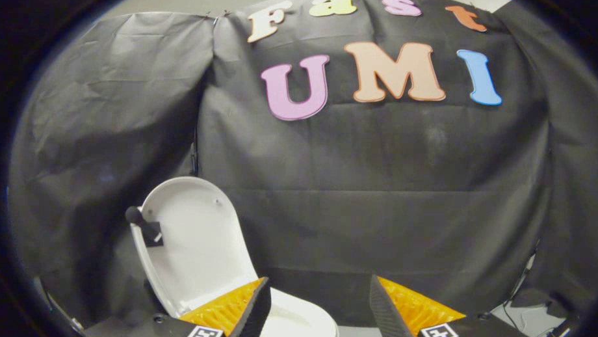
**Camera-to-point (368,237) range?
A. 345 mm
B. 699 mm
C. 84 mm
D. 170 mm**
B

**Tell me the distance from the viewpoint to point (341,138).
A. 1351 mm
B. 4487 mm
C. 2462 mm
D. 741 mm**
D

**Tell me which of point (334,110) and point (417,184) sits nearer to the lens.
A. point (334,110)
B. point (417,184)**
B

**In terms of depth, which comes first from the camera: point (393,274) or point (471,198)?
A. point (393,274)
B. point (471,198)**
B

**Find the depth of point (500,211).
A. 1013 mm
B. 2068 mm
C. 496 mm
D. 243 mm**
C

